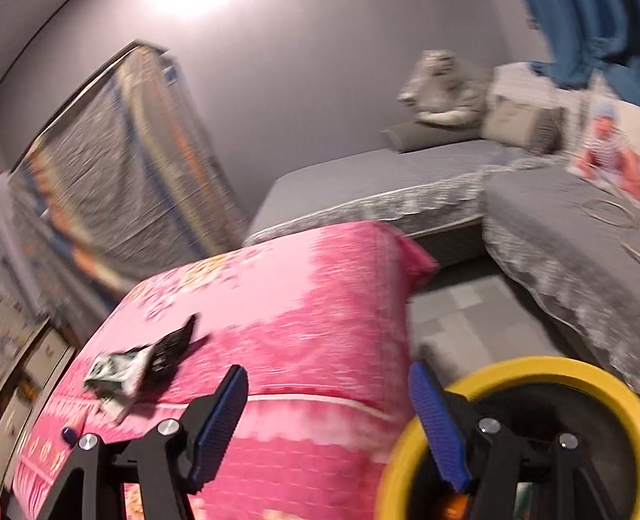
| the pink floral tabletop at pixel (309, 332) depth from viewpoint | 33.6cm |
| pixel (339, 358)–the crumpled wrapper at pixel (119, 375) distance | 30.5cm |
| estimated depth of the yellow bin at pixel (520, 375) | 22.4cm |
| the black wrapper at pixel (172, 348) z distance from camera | 37.3cm |
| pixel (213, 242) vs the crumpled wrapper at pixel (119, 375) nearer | the crumpled wrapper at pixel (119, 375) |
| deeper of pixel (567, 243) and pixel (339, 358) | pixel (567, 243) |
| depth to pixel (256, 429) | 23.7cm |
